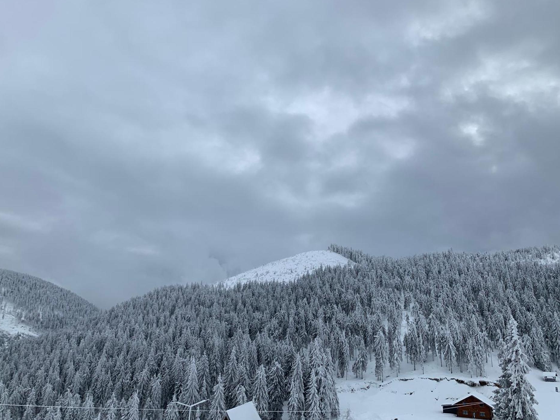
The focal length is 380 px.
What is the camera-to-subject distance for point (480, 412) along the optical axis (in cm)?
7483

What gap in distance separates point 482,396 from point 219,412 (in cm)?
5338

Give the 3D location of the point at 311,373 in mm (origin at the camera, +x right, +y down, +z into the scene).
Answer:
(6259, 32471, 74359)

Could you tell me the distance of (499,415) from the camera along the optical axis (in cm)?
3680

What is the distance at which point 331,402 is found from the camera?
77471mm

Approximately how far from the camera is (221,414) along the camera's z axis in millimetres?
70726

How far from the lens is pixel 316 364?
75717mm

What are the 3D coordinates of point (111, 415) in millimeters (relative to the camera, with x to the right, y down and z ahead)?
(-35305, 43069, 77592)

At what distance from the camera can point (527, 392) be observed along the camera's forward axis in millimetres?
35666

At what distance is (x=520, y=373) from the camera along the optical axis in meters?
35.8

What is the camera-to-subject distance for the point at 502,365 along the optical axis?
37.3 metres

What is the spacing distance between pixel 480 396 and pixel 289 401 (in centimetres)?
3854

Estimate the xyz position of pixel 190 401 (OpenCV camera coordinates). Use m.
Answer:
(-18.98, 40.46, 78.58)

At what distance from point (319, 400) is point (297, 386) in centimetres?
499

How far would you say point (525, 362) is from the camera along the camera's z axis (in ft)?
118

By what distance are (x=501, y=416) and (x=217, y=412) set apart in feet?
167

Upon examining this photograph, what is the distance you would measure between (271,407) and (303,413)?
13547 millimetres
